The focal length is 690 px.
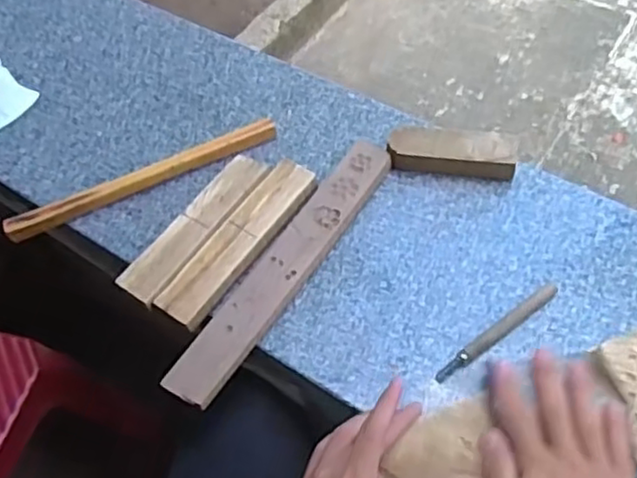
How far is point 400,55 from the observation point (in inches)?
78.53

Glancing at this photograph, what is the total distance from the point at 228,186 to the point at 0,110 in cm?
32.1

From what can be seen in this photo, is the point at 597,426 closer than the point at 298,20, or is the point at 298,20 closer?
the point at 597,426

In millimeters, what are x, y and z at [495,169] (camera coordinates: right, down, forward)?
(170, -67, 661)

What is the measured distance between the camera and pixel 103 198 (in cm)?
69.5

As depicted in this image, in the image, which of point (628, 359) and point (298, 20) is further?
point (298, 20)

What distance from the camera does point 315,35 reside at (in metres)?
2.040

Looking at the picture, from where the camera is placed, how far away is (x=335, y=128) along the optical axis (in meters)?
0.729

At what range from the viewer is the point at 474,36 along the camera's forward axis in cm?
200.1

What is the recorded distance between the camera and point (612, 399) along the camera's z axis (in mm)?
527

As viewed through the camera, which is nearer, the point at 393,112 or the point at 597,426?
the point at 597,426

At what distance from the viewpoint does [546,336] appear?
580 mm

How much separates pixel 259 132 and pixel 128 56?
0.223 m

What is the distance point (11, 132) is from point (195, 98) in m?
0.208

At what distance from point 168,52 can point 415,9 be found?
1.418 metres

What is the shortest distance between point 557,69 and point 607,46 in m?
0.168

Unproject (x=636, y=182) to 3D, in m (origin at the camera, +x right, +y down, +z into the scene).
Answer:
(0.767, -0.135, 1.667)

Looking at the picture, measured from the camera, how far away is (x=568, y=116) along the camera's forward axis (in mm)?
1802

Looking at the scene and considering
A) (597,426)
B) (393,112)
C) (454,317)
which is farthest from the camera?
(393,112)

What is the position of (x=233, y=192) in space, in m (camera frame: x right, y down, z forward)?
(-0.082, -0.045, 0.662)

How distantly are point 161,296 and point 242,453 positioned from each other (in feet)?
0.502

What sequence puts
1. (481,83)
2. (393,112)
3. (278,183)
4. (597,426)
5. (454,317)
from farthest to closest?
(481,83) > (393,112) > (278,183) > (454,317) > (597,426)

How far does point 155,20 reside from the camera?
0.853m
